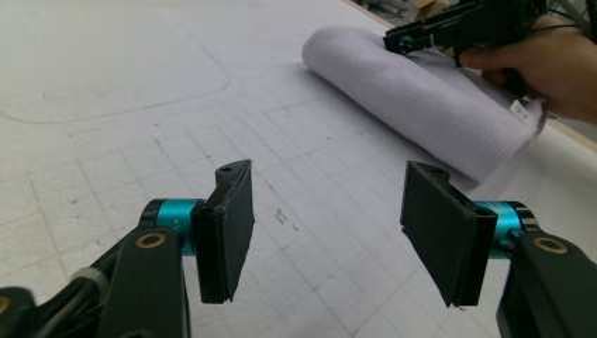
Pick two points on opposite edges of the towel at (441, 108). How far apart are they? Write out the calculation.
Physical size ≈ 18.4 cm
Edges: (307, 41), (519, 147)
Size in the image = √((519 - 307)² + (147 - 41)²) = 237 px
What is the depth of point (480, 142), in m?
0.21
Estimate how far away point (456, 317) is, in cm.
14.9
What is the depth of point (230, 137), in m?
0.20
